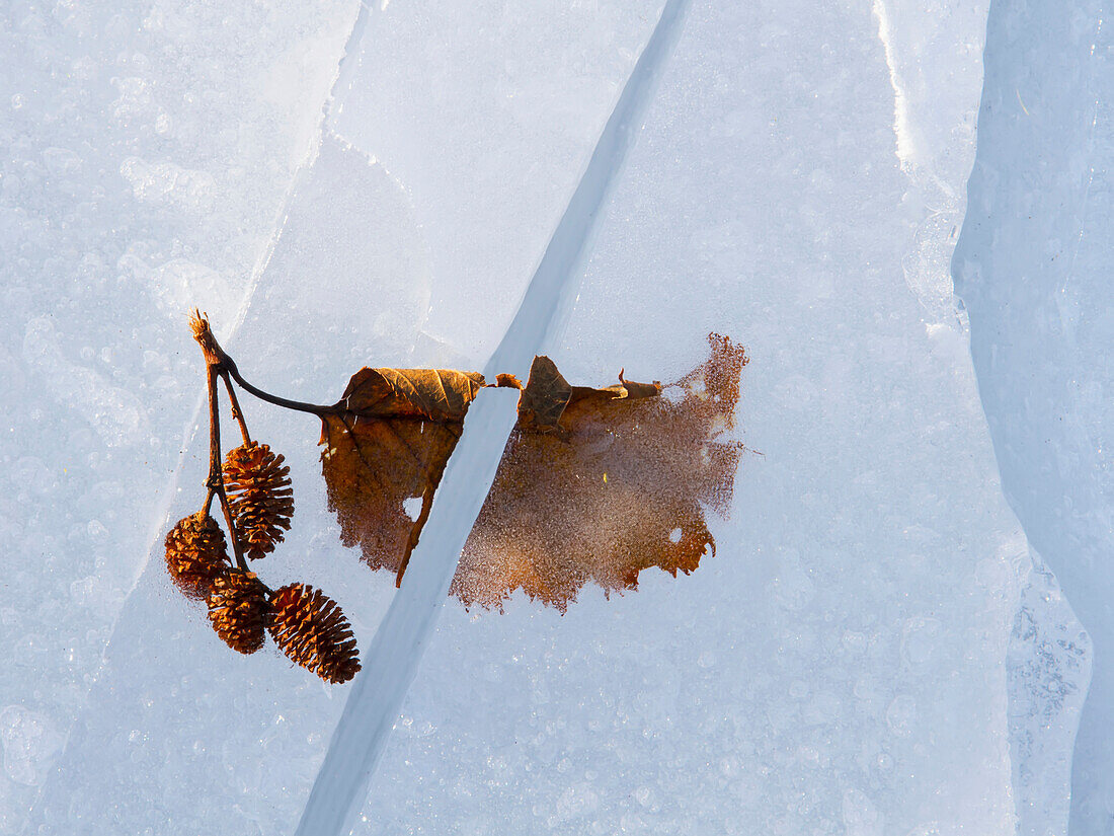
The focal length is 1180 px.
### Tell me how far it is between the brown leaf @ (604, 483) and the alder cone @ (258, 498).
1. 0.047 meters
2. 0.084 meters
1.

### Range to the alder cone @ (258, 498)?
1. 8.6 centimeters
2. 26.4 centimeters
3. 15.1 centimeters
3.

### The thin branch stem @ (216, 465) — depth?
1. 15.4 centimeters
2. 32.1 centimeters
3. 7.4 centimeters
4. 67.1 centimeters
1.

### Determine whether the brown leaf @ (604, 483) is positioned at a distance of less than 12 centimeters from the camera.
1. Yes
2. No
2.

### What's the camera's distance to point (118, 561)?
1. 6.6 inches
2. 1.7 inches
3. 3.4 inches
1.

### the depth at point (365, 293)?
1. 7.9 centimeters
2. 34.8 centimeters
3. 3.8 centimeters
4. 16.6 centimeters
4.

